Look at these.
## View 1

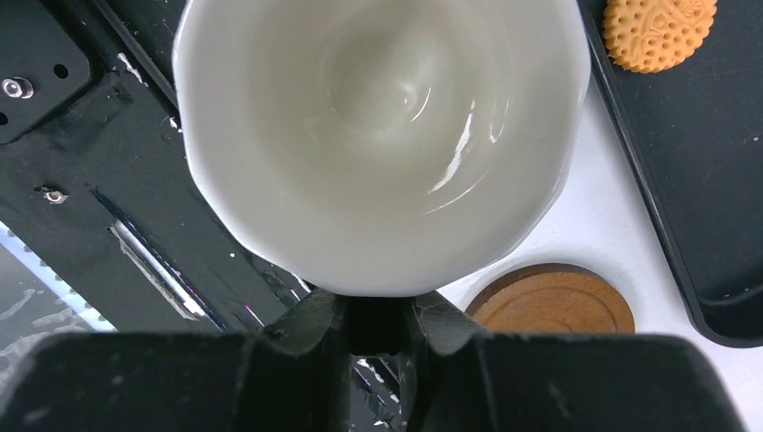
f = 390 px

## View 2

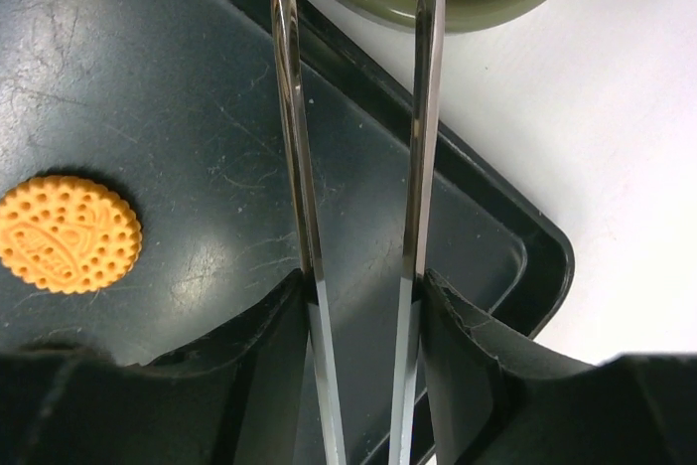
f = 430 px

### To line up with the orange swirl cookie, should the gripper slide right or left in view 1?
right

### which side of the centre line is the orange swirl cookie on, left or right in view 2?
left

